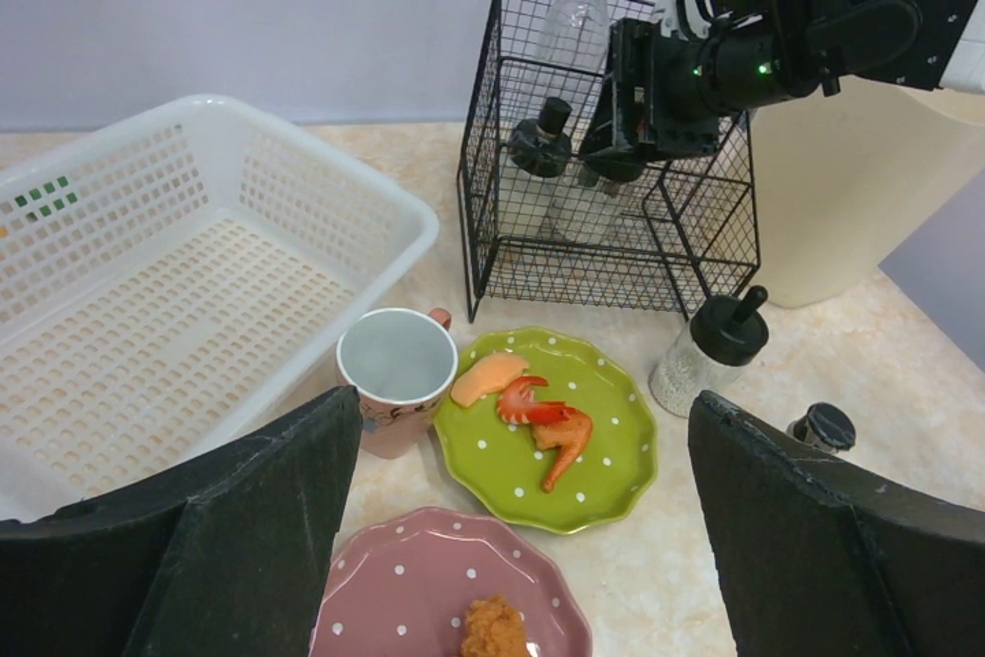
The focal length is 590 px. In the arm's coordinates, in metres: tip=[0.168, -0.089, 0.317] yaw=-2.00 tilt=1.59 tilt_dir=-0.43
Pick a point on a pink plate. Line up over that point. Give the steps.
Pink plate: pixel (442, 557)
Spot straight below the gripper: below the image
Offset right in the image ≈ 0.017 m
Offset up in the image ≈ 0.071 m
Image right, in the arm's axes = (cos(yaw), sin(yaw)) = (cos(-2.00), sin(-2.00)) = (-0.416, -0.909)
Image up, in the arm's axes = (-sin(yaw), cos(yaw)) = (0.909, -0.416)
Move = offset right × image right + offset up × image up = 0.017 × (-0.416, -0.909) + 0.071 × (0.909, -0.416) = (0.057, -0.045) m
New position = tip + move = (0.168, -0.089) + (0.057, -0.045) = (0.225, -0.134) m
Distance to move = √(0.057² + (-0.045)²) = 0.073 m
Already lined up (within 0.02 m)? 0.073 ≥ 0.02, so no
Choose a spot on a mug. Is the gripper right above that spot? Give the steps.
Mug: pixel (398, 362)
Spot straight below the gripper: below the image
Offset right in the image ≈ -0.034 m
Offset up in the image ≈ 0.198 m
Image right, in the arm's axes = (cos(yaw), sin(yaw)) = (cos(-2.00), sin(-2.00)) = (-0.416, -0.909)
Image up, in the arm's axes = (-sin(yaw), cos(yaw)) = (0.909, -0.416)
Move = offset right × image right + offset up × image up = -0.034 × (-0.416, -0.909) + 0.198 × (0.909, -0.416) = (0.194, -0.051) m
New position = tip + move = (0.168, -0.089) + (0.194, -0.051) = (0.362, -0.140) m
Distance to move = √(0.194² + (-0.051)²) = 0.201 m
Lined up (within 0.02 m)? 0.201 ≥ 0.02, so no
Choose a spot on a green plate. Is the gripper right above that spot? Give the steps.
Green plate: pixel (494, 461)
Spot straight below the gripper: below the image
Offset right in the image ≈ 0.052 m
Offset up in the image ≈ 0.151 m
Image right, in the arm's axes = (cos(yaw), sin(yaw)) = (cos(-2.00), sin(-2.00)) = (-0.416, -0.909)
Image up, in the arm's axes = (-sin(yaw), cos(yaw)) = (0.909, -0.416)
Move = offset right × image right + offset up × image up = 0.052 × (-0.416, -0.909) + 0.151 × (0.909, -0.416) = (0.116, -0.110) m
New position = tip + move = (0.168, -0.089) + (0.116, -0.110) = (0.284, -0.199) m
Distance to move = √(0.116² + (-0.110)²) = 0.160 m
Lined up (within 0.02 m)? 0.160 ≥ 0.02, so no
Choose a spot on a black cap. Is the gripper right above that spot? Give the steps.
Black cap: pixel (728, 327)
Spot straight below the gripper: below the image
Offset right in the image ≈ 0.228 m
Offset up in the image ≈ 0.243 m
Image right, in the arm's axes = (cos(yaw), sin(yaw)) = (cos(-2.00), sin(-2.00)) = (-0.416, -0.909)
Image up, in the arm's axes = (-sin(yaw), cos(yaw)) = (0.909, -0.416)
Move = offset right × image right + offset up × image up = 0.228 × (-0.416, -0.909) + 0.243 × (0.909, -0.416) = (0.126, -0.308) m
New position = tip + move = (0.168, -0.089) + (0.126, -0.308) = (0.294, -0.397) m
Distance to move = √(0.126² + (-0.308)²) = 0.333 m
Lined up (within 0.02 m)? 0.333 ≥ 0.02, so no
